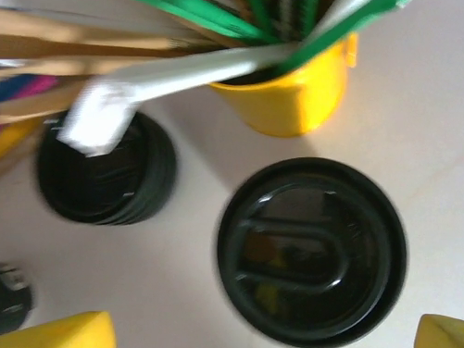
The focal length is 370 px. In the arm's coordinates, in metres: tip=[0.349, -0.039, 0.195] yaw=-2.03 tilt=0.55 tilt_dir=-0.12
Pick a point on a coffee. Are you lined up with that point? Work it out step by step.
Coffee: pixel (310, 253)
Where the gripper would land: (295, 285)
Offset right in the image ≈ 0.006 m
Offset up in the image ≈ 0.013 m
Image right, in the arm's axes = (cos(yaw), sin(yaw)) = (cos(-2.03), sin(-2.03)) = (-0.443, -0.896)
Image up, in the arm's axes = (-sin(yaw), cos(yaw)) = (0.896, -0.443)
Move = offset right × image right + offset up × image up = 0.006 × (-0.443, -0.896) + 0.013 × (0.896, -0.443) = (0.009, -0.011) m
Target = tip + move = (0.349, -0.039) + (0.009, -0.011) = (0.358, -0.050) m
Distance to move = √(0.009² + (-0.011)²) = 0.014 m
Lined up (within 0.02 m)? 0.014 < 0.02, so yes
